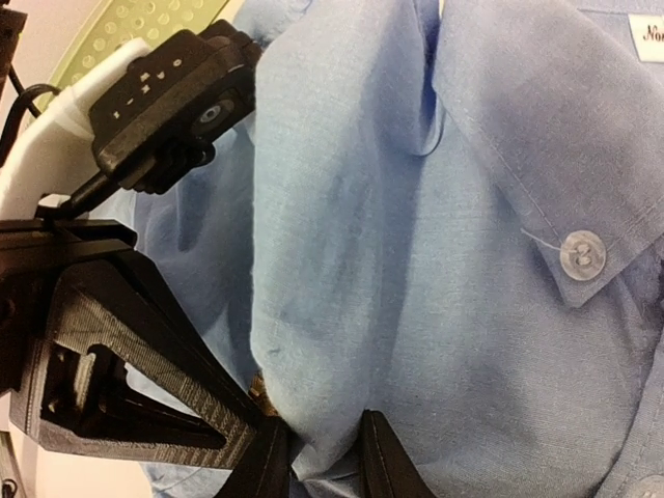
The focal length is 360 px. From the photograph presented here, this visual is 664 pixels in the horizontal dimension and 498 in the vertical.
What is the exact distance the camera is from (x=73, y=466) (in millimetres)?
200

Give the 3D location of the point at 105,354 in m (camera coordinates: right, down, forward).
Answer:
(-0.067, 0.032, 0.092)

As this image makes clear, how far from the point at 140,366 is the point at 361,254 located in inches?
2.64

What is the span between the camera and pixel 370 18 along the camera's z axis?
0.280ft

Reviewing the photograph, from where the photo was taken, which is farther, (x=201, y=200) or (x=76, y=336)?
(x=201, y=200)

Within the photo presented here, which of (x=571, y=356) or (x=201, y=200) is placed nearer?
(x=571, y=356)

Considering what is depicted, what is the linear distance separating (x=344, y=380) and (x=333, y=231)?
0.131 ft

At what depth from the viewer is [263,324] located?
0.293ft

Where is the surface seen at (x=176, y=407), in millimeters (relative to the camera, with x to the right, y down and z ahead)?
(-53, 57, 113)

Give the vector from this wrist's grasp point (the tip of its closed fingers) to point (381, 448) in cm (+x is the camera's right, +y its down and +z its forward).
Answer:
(1.4, -0.6, -2.0)

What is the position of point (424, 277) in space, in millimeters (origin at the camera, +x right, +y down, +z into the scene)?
(29, 8, 102)

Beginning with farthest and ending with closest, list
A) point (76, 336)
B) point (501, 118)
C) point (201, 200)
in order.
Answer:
point (201, 200)
point (501, 118)
point (76, 336)

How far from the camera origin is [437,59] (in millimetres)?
104

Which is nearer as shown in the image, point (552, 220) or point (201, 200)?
point (552, 220)

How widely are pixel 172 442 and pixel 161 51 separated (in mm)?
111

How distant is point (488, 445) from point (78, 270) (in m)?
0.121

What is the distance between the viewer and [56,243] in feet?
0.264

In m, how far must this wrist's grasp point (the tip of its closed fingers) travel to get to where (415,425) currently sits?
0.027

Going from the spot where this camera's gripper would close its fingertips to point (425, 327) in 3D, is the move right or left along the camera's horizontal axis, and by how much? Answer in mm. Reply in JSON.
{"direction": "right", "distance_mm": 30}

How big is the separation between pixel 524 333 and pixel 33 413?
0.144 metres

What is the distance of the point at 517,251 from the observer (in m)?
0.094

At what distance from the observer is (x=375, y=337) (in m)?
0.100

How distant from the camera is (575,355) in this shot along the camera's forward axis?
79 millimetres

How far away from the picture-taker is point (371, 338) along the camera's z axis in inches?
3.87

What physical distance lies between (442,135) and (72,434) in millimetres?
151

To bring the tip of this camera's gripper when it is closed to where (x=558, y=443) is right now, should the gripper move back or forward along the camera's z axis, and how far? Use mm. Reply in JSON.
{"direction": "back", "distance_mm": 20}

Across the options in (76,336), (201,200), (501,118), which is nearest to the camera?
(76,336)
